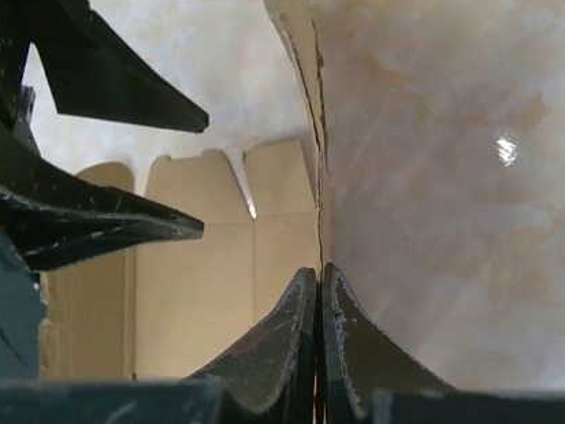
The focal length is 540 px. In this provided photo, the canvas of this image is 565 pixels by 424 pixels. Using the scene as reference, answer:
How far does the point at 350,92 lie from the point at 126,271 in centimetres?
19.4

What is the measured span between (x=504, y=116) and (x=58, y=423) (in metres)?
0.261

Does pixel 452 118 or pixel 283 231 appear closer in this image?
pixel 452 118

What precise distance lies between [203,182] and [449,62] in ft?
0.562

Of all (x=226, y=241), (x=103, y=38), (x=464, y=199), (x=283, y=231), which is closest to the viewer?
(x=103, y=38)

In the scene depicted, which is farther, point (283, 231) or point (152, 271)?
point (152, 271)

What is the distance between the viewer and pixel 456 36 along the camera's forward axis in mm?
266

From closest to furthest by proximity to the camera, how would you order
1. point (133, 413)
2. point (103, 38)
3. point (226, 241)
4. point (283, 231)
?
point (133, 413) < point (103, 38) < point (283, 231) < point (226, 241)

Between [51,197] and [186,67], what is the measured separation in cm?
17.9

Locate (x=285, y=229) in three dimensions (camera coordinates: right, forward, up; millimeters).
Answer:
(2, 322, -10)

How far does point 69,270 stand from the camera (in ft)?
1.059

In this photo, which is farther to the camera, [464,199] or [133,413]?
[464,199]

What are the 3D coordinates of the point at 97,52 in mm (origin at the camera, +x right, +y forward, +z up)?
(-81, 244, 71)

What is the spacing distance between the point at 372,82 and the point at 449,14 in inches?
2.09

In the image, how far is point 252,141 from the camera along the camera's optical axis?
333 mm

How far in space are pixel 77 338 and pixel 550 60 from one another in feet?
0.984

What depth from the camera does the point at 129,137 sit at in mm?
386

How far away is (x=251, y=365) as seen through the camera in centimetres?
8.3

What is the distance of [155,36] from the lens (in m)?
0.369

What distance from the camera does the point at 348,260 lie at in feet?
0.998

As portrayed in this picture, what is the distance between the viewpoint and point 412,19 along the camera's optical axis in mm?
277

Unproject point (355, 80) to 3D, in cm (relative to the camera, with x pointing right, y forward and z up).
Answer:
(4.1, 29.6, 7.4)

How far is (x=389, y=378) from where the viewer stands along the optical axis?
75 mm
